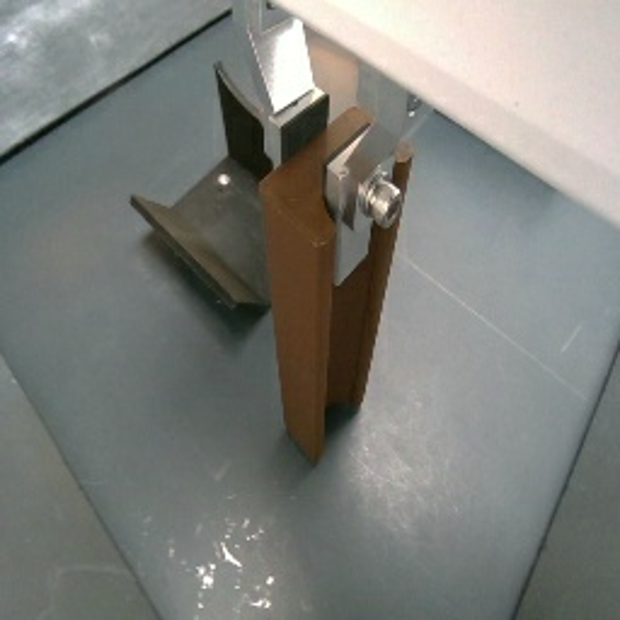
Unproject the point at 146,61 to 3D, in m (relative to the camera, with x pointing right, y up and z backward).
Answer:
(-0.181, 0.216, -0.433)

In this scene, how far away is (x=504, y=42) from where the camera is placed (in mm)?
63

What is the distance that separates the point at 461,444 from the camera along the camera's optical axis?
0.243 metres

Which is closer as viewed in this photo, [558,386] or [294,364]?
[294,364]

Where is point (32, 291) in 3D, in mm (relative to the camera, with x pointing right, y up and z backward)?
(-219, 11, -303)

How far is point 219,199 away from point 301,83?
0.712 ft

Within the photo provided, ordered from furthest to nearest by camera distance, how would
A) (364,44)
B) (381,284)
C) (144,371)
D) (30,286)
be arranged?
1. (30,286)
2. (144,371)
3. (381,284)
4. (364,44)

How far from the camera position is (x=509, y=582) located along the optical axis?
20.9 centimetres

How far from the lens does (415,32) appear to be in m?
0.073

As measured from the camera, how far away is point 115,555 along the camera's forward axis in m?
0.207

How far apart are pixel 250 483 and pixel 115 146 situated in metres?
0.295

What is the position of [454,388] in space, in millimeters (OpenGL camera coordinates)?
(104, -41, -259)

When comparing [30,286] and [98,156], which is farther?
[98,156]

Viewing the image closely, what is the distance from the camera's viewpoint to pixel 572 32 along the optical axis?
5.8 centimetres

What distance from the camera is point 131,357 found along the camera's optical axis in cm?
27.5

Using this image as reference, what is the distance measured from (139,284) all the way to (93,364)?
0.190ft

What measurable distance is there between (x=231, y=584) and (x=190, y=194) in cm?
23.7

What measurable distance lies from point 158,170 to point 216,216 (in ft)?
0.281

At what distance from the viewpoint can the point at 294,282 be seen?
0.462 ft

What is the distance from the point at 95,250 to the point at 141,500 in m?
0.172

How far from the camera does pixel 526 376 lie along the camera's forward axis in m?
0.262

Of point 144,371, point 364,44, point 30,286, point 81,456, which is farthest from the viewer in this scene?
point 30,286

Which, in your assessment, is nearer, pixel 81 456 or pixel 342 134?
pixel 342 134
